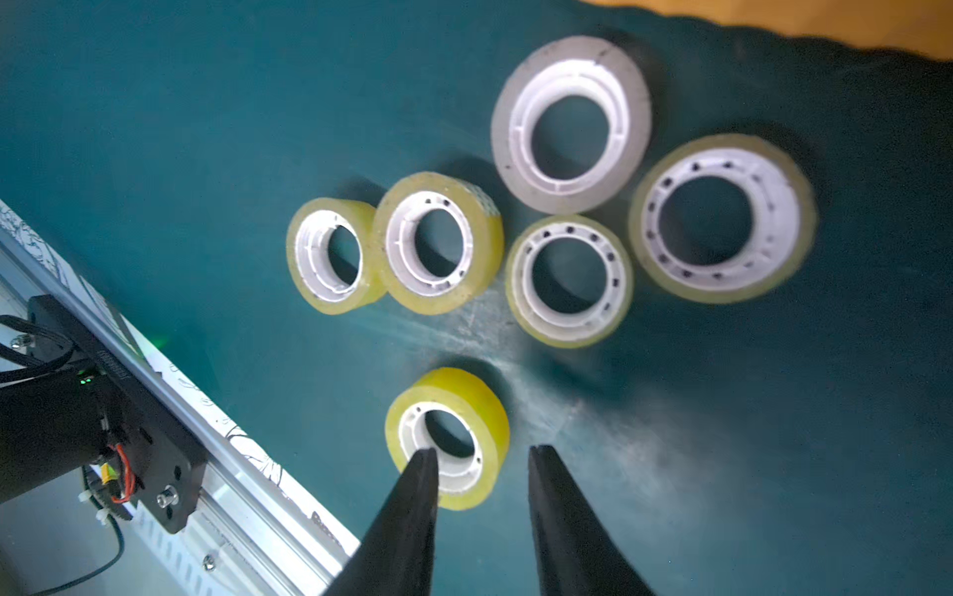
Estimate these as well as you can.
**Question:** To slide the yellow-green tape roll @ 561,330 toward the yellowish roll @ 335,296, which way do I push it, right or left, from the camera's view?
**Answer:** left

**Question:** With x increasing toward the image's left edge, which of the yellowish roll @ 335,296 or the yellow-green tape roll @ 561,330 has the larger x?
**Answer:** the yellowish roll

